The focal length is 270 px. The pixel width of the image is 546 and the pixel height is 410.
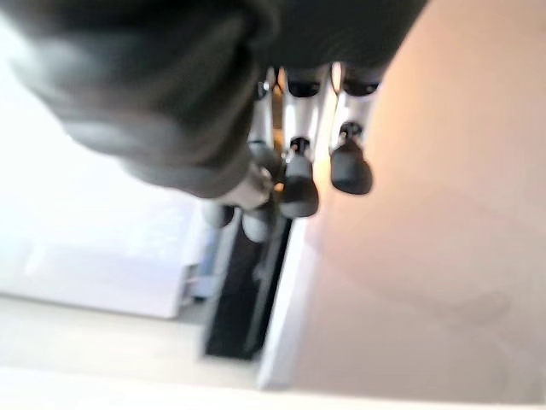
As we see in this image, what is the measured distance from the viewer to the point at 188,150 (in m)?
0.068

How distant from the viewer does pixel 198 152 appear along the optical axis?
7.0 centimetres

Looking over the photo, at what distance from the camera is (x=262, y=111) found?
12.7cm

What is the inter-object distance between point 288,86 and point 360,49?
42 millimetres

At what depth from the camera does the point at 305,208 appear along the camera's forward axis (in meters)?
0.129

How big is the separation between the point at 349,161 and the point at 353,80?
0.037 metres

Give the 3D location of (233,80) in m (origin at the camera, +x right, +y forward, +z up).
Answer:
(-0.006, 0.058, 0.029)

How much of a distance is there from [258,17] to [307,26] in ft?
0.062

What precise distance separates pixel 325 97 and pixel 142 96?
3.77 inches

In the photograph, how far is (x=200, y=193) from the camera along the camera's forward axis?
8.2 centimetres

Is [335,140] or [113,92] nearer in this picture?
[113,92]

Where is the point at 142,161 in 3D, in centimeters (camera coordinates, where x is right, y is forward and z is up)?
(-3.2, 7.3, 1.5)

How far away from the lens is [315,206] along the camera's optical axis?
130 mm

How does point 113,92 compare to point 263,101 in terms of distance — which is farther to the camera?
point 263,101

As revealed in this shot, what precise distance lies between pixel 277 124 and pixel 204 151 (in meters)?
0.082

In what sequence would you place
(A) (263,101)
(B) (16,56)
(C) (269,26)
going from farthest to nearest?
(A) (263,101), (C) (269,26), (B) (16,56)

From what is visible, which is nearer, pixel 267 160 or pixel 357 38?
pixel 357 38

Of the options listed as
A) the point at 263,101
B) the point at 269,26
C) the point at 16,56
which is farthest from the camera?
the point at 263,101

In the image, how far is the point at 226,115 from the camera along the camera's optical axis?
0.209ft

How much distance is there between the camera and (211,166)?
0.256ft

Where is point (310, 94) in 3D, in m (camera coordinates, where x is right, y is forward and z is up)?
(0.022, 0.120, 0.055)

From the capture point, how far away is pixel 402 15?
0.253ft

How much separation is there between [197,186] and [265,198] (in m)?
0.045
